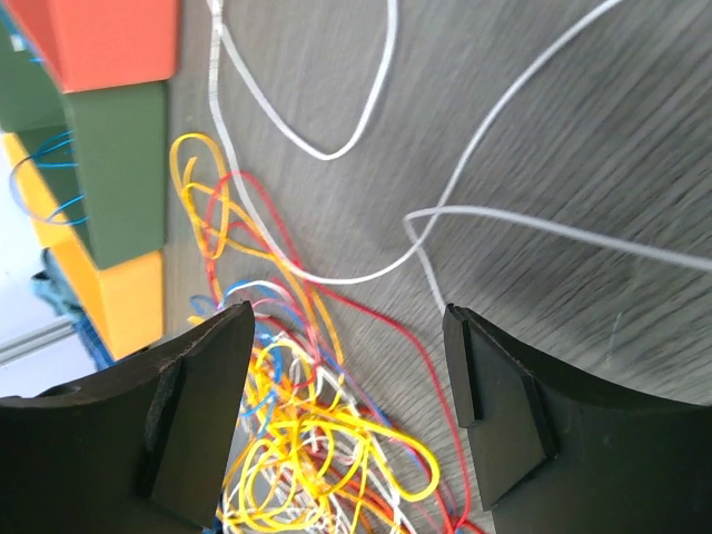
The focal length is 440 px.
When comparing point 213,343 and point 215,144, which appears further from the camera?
point 215,144

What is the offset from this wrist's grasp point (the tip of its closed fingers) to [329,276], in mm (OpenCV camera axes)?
(-11, -13, 73)

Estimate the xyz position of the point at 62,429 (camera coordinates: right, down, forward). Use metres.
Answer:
(-0.037, 0.021, 0.055)

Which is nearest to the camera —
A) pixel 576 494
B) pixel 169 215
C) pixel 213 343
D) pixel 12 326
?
pixel 576 494

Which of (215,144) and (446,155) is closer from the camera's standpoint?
(446,155)

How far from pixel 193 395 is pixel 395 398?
0.141 meters

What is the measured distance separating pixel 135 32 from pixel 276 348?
7.55 inches

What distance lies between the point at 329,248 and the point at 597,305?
0.122 m

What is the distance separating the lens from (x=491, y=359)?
4.20 inches

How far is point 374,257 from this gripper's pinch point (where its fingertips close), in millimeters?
49

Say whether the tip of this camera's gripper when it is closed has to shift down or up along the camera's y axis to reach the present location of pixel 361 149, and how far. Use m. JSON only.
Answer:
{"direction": "up", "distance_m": 0.064}

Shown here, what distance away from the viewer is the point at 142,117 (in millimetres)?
273

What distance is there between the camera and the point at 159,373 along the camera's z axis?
0.278 ft

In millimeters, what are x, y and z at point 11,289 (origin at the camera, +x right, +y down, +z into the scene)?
(-578, 39, 720)

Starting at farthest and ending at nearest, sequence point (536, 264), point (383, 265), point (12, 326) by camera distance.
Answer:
1. point (12, 326)
2. point (383, 265)
3. point (536, 264)

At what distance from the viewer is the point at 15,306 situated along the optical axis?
2.474 ft

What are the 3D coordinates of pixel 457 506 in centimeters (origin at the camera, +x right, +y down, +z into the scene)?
(5.0, 11.9, 21.4)

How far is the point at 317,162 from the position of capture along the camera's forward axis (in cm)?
19.6

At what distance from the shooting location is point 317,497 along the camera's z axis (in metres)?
0.270

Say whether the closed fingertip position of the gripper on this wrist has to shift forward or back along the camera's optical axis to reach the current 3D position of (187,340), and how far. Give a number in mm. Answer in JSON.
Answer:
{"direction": "back", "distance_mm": 42}

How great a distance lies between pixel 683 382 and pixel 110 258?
1.231 ft

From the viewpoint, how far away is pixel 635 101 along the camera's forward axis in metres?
0.101

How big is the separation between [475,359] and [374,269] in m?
0.082

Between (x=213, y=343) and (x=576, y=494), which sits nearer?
(x=576, y=494)

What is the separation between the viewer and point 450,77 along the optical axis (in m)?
0.134

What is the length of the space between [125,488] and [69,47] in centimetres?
21.9

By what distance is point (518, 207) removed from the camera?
0.437 feet
